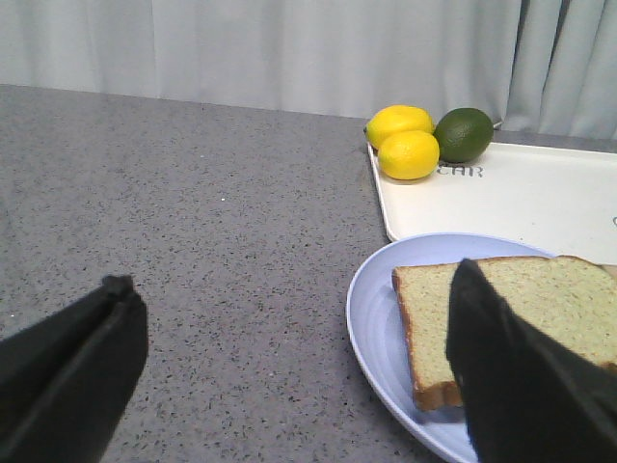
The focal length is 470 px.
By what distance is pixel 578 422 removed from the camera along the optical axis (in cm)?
6.6

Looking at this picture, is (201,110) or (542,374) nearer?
(542,374)

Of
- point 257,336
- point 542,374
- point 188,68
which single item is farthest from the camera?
point 188,68

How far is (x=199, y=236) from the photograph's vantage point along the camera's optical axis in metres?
0.428

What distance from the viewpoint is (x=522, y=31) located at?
65.8cm

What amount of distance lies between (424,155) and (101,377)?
48.4cm

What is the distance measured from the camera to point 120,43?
0.677 meters

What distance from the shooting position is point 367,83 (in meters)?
0.707

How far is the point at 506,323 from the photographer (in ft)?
0.277

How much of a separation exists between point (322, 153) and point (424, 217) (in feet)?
0.568

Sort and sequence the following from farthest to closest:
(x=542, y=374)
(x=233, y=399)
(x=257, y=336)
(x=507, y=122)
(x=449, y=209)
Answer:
(x=507, y=122) > (x=449, y=209) > (x=257, y=336) > (x=233, y=399) > (x=542, y=374)

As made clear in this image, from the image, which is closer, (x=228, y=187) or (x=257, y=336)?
(x=257, y=336)

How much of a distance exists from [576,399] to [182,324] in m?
0.303

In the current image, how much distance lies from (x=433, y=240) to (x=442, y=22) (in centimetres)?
38.9

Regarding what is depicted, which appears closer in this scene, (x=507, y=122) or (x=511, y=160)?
(x=511, y=160)

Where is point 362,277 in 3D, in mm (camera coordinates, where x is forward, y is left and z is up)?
(357, -40, -51)

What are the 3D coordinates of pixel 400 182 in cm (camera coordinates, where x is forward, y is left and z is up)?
(55.0, -10.6, 3.2)

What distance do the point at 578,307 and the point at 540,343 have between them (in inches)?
9.96

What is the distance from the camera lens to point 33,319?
32.9 cm

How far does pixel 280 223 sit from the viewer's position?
458 mm

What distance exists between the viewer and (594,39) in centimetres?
66.8

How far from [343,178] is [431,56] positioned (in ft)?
0.874

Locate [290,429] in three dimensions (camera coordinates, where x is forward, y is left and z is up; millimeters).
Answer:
(275, 11, -127)
